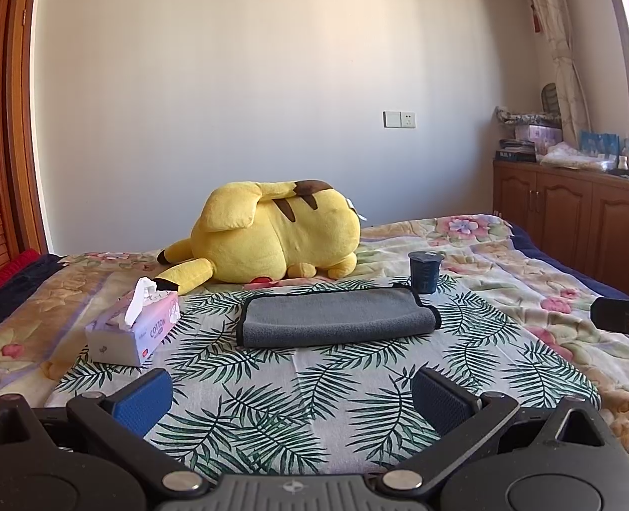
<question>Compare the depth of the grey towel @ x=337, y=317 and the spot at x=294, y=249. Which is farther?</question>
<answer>The spot at x=294, y=249.</answer>
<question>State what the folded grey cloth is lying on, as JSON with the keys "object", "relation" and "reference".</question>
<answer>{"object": "folded grey cloth", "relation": "on", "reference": "white cloth with green leaf pattern"}</answer>
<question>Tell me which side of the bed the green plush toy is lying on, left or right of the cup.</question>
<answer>The plush toy is yellow, not green, and it lies to the left of the cup.</answer>
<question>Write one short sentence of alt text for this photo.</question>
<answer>A robot gripper faces a bed holding a plush toy, a tissue box, a cup and a folded cloth.</answer>
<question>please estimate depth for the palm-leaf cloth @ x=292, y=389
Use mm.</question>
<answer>395 millimetres.</answer>
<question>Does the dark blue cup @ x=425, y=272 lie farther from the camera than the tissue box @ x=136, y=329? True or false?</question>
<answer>True.</answer>
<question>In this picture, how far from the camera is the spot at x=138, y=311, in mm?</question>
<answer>467 millimetres.</answer>
